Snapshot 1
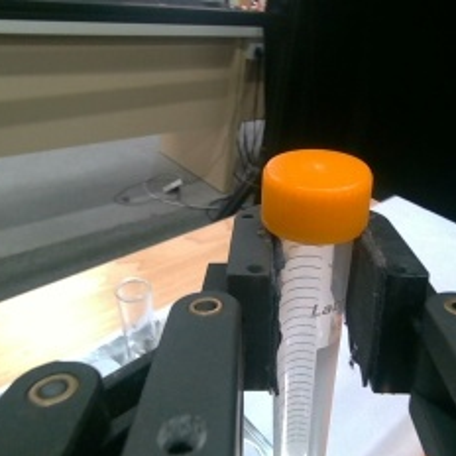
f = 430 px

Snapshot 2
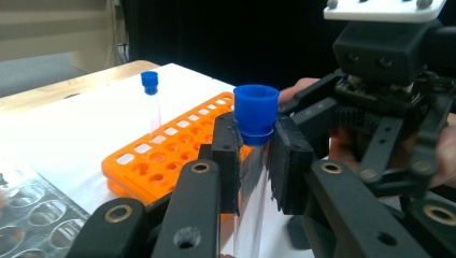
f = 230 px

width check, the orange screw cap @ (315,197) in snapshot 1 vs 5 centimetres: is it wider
no

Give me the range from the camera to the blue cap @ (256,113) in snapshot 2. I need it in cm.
9.0 centimetres

